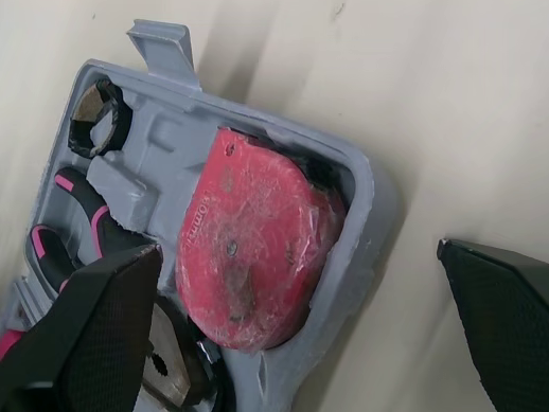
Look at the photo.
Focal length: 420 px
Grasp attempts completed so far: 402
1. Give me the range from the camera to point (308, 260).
about 0.095 m
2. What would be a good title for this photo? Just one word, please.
Toolkit
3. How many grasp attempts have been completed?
402 grasp attempts
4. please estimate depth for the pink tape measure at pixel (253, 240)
about 0.106 m
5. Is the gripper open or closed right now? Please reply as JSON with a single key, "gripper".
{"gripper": "open"}
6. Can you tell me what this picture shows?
A grey moulded plastic case holding a worn reddish-pink tool and some black-and-pink handles sits on a pale surface, with dark gripper fingers at the edges of the view.
